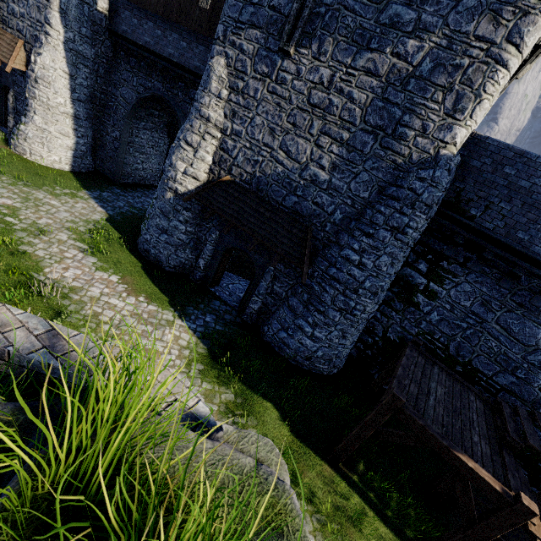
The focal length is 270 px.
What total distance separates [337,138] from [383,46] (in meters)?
2.75

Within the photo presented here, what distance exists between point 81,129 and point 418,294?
2146 centimetres

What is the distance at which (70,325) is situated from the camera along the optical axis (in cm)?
847

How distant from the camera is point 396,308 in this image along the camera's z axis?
11.6m

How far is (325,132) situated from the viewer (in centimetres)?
953

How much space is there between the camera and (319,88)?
929 centimetres

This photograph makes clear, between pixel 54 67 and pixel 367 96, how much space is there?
17033 mm

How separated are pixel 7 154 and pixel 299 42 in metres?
17.7

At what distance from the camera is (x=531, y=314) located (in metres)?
9.17

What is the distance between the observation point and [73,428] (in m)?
1.26

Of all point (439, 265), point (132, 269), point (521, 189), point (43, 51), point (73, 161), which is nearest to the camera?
point (521, 189)

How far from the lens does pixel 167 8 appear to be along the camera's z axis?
45.1 feet

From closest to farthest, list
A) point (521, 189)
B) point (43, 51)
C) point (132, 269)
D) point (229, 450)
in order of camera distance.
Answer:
point (229, 450), point (521, 189), point (132, 269), point (43, 51)

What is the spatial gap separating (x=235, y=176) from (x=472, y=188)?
8.73 m

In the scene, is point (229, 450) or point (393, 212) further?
point (393, 212)

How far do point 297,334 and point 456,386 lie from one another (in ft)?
17.9

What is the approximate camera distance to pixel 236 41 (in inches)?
400

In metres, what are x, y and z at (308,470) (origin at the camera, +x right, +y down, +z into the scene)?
(1.09, 5.65, 7.65)

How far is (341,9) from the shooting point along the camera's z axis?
8516mm

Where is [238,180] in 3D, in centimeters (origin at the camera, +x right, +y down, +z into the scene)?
(-134, -380, 1142)

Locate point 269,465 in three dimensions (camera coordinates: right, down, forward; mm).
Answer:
(-11, 1719, 2387)

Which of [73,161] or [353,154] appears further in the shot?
[73,161]

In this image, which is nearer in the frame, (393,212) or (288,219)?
(393,212)
